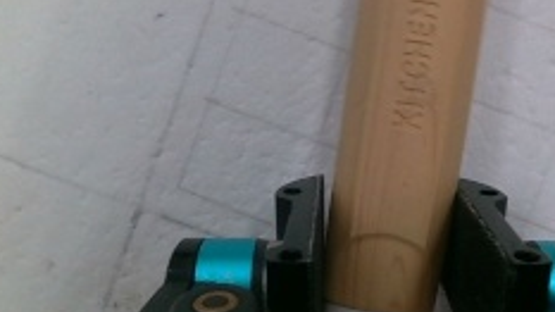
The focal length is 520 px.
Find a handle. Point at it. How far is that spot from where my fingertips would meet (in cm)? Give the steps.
Where the fingertips would meet: pixel (380, 229), depth ≈ 11.4 cm
Handle: pixel (413, 89), depth ≈ 7.8 cm
Ahead = object depth - fingertip depth = 7.8 - 11.4 = -3.6 cm
Right of the fingertips ≈ 0.2 cm
Down from the fingertips ≈ -2.3 cm
Distance = sqrt(ahead^2 + right^2 + down^2) = sqrt((-3.6)^2 + 0.2^2 + (-2.3)^2) = 4.3 cm
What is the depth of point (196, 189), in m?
0.11
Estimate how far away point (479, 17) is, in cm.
8.2
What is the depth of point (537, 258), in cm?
6.7
